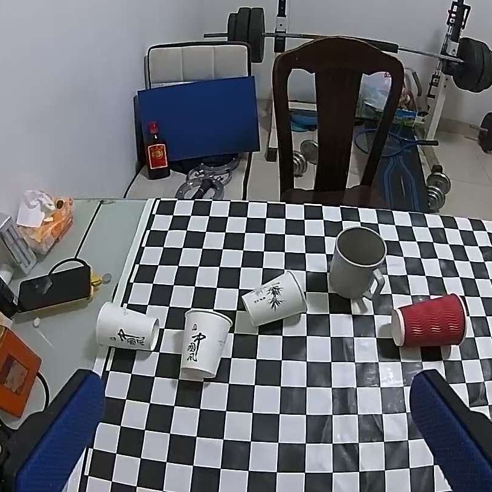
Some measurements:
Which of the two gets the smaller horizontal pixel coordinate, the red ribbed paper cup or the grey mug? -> The grey mug
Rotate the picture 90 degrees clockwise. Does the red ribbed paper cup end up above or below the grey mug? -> Below
